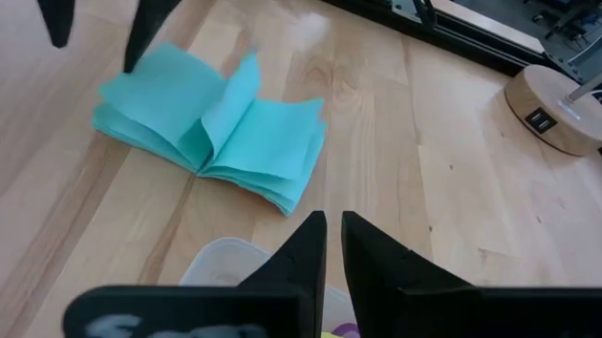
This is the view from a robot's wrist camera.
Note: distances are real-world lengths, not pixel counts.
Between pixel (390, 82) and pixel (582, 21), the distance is 4010 millimetres.
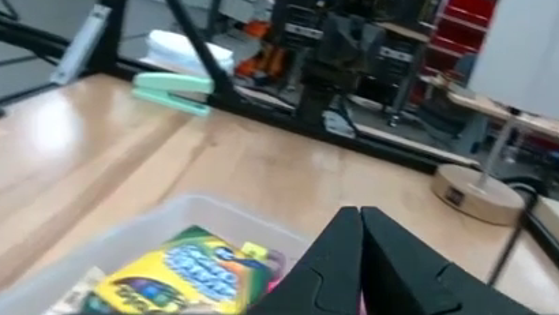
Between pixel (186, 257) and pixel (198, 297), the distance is 37 millimetres.
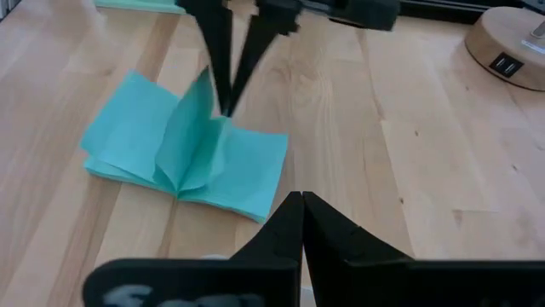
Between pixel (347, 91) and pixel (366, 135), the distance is 60 millimetres.
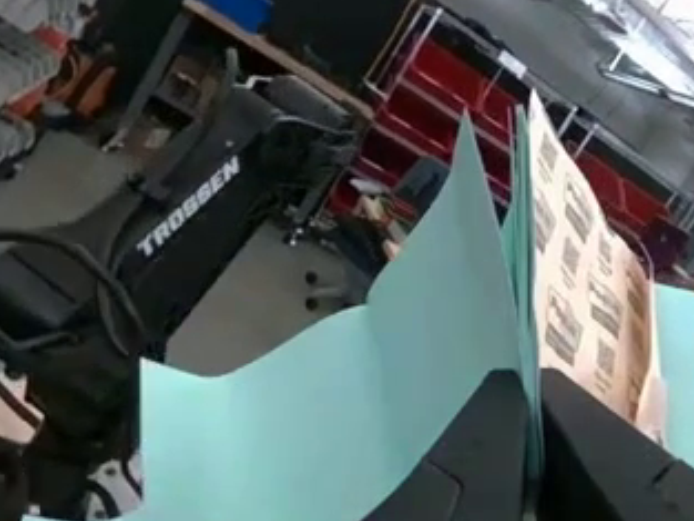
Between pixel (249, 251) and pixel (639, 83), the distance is 3004 millimetres.
